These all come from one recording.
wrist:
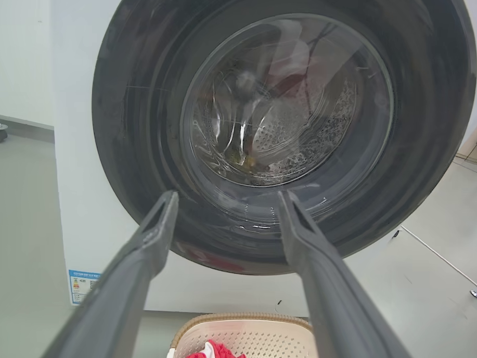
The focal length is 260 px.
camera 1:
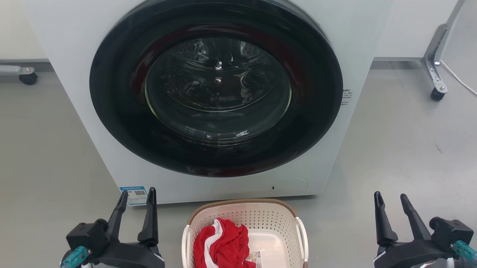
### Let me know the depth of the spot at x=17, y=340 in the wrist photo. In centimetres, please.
41.9 centimeters

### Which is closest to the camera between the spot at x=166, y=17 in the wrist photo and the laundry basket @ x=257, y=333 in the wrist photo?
The spot at x=166, y=17 in the wrist photo

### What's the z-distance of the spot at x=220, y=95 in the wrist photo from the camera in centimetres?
36.1 centimeters

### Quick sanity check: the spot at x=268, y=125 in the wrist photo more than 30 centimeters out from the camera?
Yes

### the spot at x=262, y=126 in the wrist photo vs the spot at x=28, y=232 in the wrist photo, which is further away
The spot at x=28, y=232 in the wrist photo

